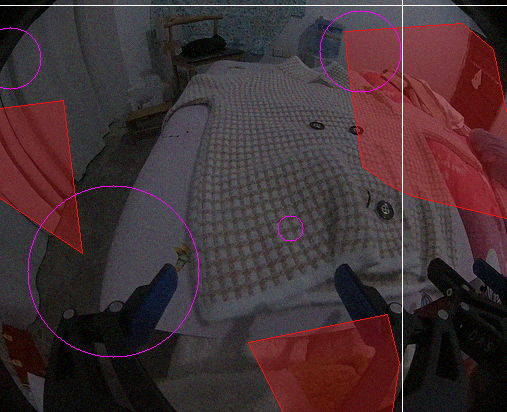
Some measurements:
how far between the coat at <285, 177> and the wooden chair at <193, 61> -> ~100.5 cm.
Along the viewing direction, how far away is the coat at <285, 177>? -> ~22.2 cm.
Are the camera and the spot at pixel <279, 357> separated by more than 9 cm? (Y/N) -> Y.
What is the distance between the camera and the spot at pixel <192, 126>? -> ~29.5 cm.
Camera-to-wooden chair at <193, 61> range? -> ~76.7 cm.
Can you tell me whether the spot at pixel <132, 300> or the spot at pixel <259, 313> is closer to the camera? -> The spot at pixel <132, 300>.
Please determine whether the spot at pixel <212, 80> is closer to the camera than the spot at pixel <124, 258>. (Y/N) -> N.
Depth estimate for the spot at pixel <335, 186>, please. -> ~19.7 cm.
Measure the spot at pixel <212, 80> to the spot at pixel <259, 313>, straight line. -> ~47.2 cm.
